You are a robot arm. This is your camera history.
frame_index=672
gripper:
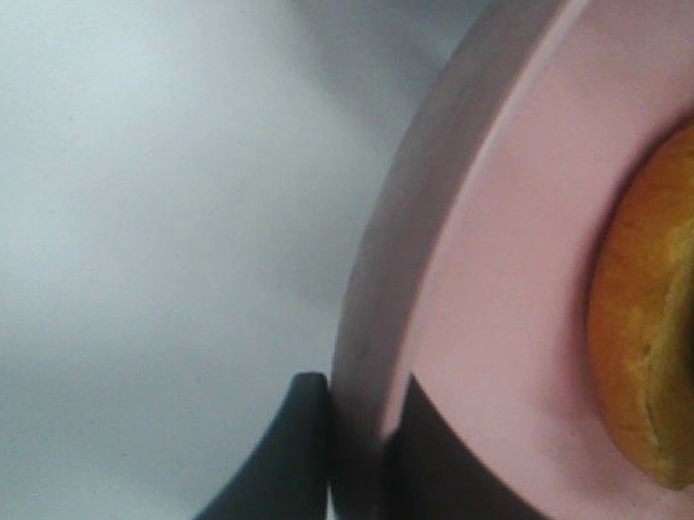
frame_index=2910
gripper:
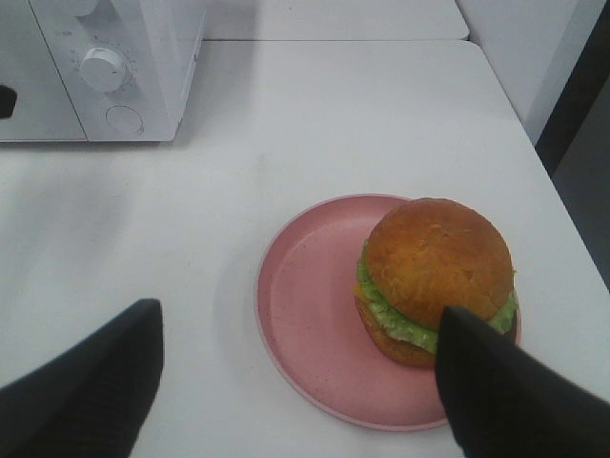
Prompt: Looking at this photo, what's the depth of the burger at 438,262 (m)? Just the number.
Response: 0.313

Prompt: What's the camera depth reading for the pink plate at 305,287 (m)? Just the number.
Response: 0.406

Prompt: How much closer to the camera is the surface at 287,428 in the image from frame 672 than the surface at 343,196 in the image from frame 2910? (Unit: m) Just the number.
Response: 0.351

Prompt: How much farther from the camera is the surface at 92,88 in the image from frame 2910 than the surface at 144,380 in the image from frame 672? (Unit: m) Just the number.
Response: 0.203

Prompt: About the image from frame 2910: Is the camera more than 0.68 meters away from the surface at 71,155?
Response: no

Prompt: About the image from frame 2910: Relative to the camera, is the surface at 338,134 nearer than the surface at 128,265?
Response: no

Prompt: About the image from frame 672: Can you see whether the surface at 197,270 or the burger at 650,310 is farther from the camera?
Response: surface at 197,270

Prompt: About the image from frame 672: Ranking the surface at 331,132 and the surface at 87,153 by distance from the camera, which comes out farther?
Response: surface at 331,132

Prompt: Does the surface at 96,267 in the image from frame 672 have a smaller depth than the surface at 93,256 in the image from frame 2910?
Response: yes

